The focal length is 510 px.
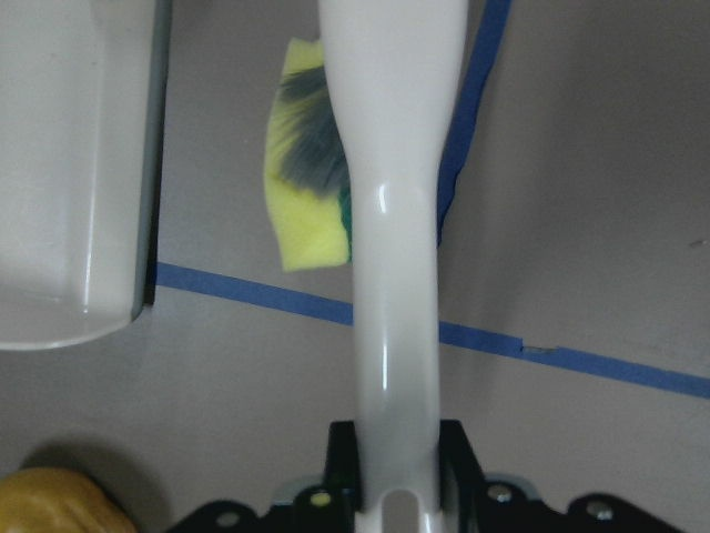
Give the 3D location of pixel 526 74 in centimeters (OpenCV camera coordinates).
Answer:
(6.7, -7.6, 20.7)

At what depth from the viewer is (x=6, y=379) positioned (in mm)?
224

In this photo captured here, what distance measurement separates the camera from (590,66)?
0.21 meters

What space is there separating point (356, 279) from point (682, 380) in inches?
7.54

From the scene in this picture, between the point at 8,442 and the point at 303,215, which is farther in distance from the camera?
the point at 8,442

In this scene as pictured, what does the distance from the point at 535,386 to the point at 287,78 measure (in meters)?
0.17

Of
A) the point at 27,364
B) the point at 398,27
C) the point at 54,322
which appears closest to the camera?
the point at 398,27

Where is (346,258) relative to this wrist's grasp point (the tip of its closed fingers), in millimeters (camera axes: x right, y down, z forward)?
(-17, -62, 51)

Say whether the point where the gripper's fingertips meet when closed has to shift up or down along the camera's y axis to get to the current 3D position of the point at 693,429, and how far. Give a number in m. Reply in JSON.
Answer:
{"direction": "down", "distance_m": 0.021}

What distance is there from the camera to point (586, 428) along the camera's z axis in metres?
0.25

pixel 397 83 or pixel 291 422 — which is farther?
pixel 291 422

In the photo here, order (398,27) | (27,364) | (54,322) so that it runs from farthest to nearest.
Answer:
1. (27,364)
2. (54,322)
3. (398,27)

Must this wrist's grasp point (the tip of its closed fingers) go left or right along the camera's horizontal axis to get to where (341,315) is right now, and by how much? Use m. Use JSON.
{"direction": "left", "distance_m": 0.020}

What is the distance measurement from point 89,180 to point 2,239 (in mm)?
44

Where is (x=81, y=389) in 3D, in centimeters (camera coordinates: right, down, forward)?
(-12.4, 5.6, 22.7)

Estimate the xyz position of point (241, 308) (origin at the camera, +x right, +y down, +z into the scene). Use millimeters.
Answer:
(-52, 20, 223)

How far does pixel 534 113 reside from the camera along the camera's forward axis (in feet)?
0.69

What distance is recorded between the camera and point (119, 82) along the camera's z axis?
0.639 ft

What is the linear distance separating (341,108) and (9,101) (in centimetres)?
14.3

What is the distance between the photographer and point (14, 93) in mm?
195

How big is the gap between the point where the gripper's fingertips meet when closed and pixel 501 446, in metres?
0.11

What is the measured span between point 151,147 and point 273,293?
0.253 feet

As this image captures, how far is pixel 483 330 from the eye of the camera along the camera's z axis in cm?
23.1

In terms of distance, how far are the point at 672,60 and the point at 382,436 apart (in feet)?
0.63

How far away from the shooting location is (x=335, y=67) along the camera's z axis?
13.7 cm

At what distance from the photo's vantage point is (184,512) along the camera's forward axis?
24.3 centimetres

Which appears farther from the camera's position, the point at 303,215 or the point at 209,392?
the point at 209,392
